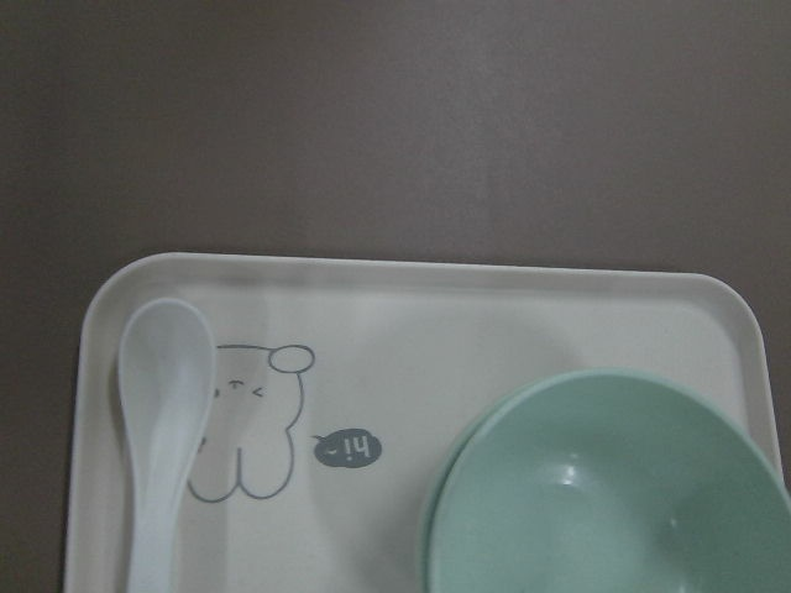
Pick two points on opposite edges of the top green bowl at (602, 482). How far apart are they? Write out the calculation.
Physical size ≈ 11.9 cm
Edge pixels: (440, 481), (780, 481)
Size in the image = 780 − 440 = 340 px
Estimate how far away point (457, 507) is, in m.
0.22
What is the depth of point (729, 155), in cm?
31.7
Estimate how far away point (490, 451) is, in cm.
22.3
